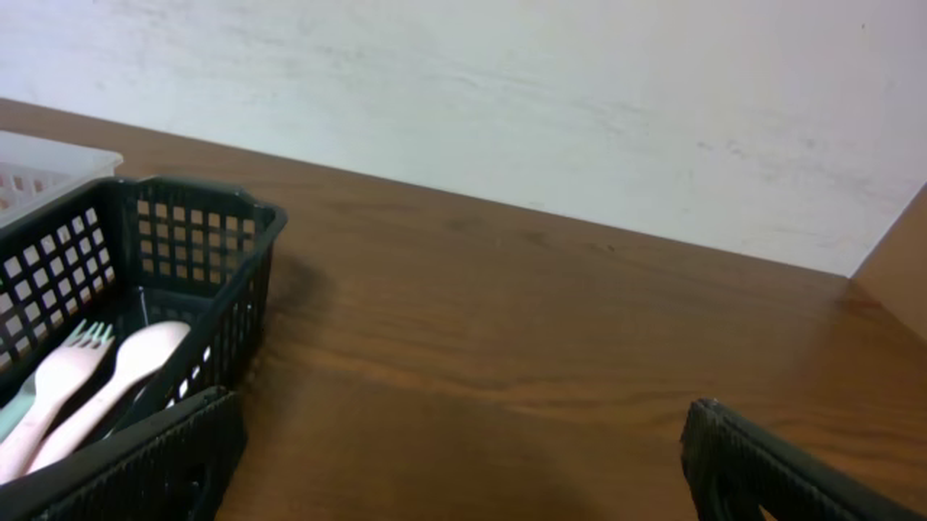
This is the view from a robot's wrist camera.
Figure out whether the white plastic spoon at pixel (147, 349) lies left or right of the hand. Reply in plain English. Measured against the claw, the white plastic spoon at pixel (147, 349) lies left.
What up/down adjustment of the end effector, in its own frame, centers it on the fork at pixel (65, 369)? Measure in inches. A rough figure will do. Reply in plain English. The gripper's vertical error to the fork at pixel (65, 369), expressed in its own frame, is 4 in down.
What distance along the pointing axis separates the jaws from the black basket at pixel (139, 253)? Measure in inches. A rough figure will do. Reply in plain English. Along the tool axis, the black basket at pixel (139, 253) sits beyond the tool tip by 9 in.
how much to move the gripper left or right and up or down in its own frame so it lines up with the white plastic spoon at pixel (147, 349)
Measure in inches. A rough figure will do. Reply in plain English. In the gripper's own frame, pointing the fingers straight at the white plastic spoon at pixel (147, 349) calls for a shift of 8 in to the left and 4 in down.
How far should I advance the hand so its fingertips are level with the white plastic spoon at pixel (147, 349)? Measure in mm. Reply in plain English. The along-axis distance from the fingertips to the white plastic spoon at pixel (147, 349) works out to 163 mm.
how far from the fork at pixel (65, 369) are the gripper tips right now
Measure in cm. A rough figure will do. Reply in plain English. From the end effector fingertips to the fork at pixel (65, 369) it is 27 cm.
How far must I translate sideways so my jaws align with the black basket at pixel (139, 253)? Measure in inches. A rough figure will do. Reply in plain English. Taken left-right from the claw, the black basket at pixel (139, 253) is located 9 in to the left.
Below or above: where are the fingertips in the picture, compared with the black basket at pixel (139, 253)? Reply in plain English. In the picture, the fingertips are below the black basket at pixel (139, 253).
